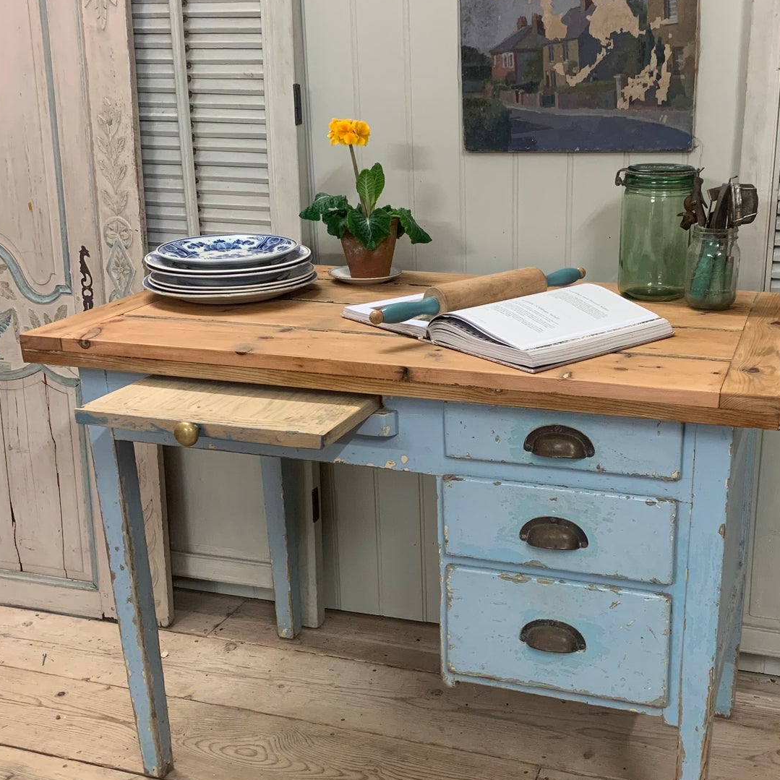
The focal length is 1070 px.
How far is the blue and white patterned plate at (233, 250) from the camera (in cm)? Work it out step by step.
Opposite edges: (146, 255), (300, 248)
Actual size ≈ 30.3 cm
Size in the image = √((300 - 146)² + (255 - 248)²) = 154 px
Distance from the camera = focal length × actual size / size in the image = 1070 × 30.3 / 154 = 210.5 cm
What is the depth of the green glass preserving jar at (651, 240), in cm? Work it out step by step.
Opposite edges: (654, 163), (654, 300)
Actual size ≈ 25.8 cm
Size in the image = 300 - 163 = 137 px
Distance from the camera = focal length × actual size / size in the image = 1070 × 25.8 / 137 = 201.5 cm
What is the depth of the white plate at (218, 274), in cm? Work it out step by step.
Opposite edges: (154, 278), (310, 259)
Actual size ≈ 29.7 cm
Size in the image = √((310 - 154)² + (278 - 259)²) = 157 px
Distance from the camera = focal length × actual size / size in the image = 1070 × 29.7 / 157 = 202.4 cm
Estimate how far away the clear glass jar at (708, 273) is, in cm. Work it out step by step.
Opposite edges: (715, 229), (709, 310)
Actual size ≈ 14.6 cm
Size in the image = √((715 - 709)² + (310 - 229)²) = 81 px
Distance from the camera = focal length × actual size / size in the image = 1070 × 14.6 / 81 = 192.9 cm
